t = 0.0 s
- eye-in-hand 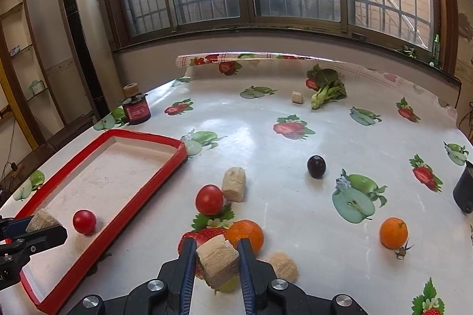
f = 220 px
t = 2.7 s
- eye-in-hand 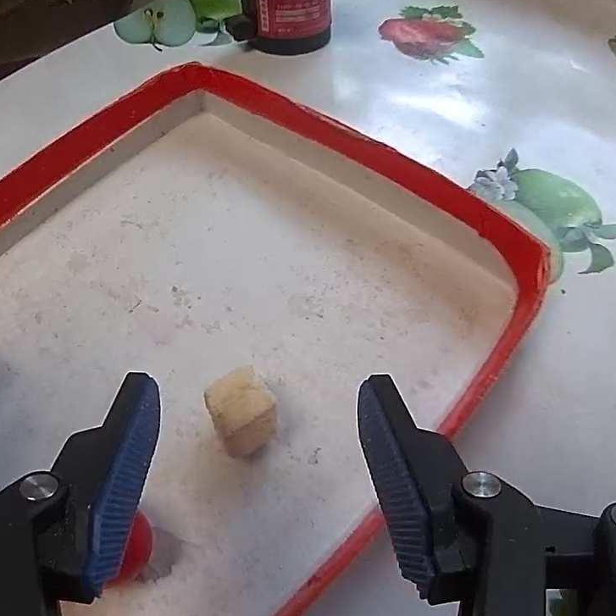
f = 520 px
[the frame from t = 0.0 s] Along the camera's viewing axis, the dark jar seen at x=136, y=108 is 43.5 cm out.
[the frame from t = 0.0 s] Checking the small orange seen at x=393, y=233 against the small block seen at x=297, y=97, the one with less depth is the small orange.
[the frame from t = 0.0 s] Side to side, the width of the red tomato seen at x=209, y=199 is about 3.1 cm.
